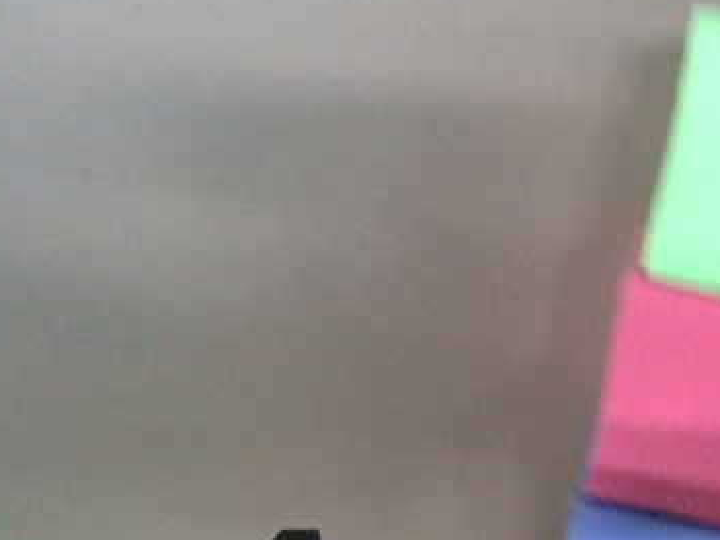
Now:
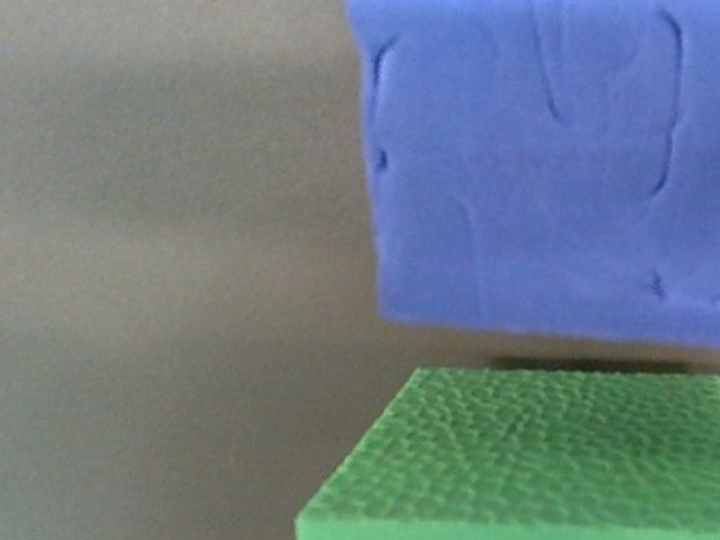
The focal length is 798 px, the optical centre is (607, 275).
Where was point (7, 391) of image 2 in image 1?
out of view
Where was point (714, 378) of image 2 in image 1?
out of view
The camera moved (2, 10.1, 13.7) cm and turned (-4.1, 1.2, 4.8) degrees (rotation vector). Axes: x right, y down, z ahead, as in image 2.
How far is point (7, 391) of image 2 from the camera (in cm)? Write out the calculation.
Match in image 1: out of view, so can't triangulate
Depth by eye ≈ 18.7 cm
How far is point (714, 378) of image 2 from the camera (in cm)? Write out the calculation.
Match in image 1: out of view, so can't triangulate
Depth by eye ≈ 16.5 cm
